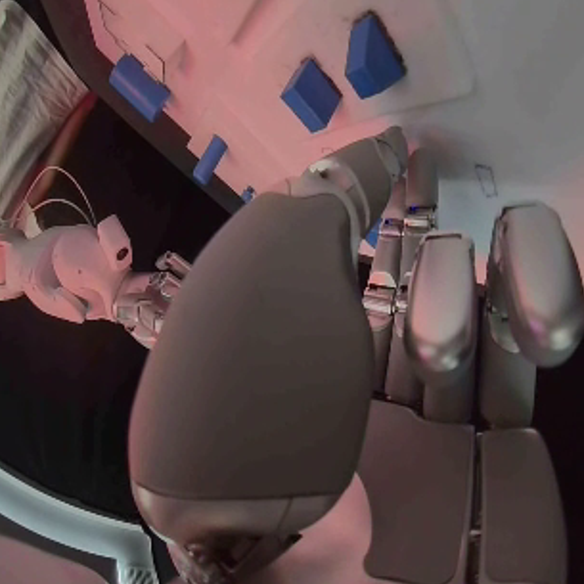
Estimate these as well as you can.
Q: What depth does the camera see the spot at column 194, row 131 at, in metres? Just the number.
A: 0.275
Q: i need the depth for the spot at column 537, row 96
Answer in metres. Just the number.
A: 0.049
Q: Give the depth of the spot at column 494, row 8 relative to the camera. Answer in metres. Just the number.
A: 0.038
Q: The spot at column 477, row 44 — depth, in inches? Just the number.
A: 2.0
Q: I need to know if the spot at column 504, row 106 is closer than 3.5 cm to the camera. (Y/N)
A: N
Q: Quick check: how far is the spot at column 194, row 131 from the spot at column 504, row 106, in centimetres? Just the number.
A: 30.7
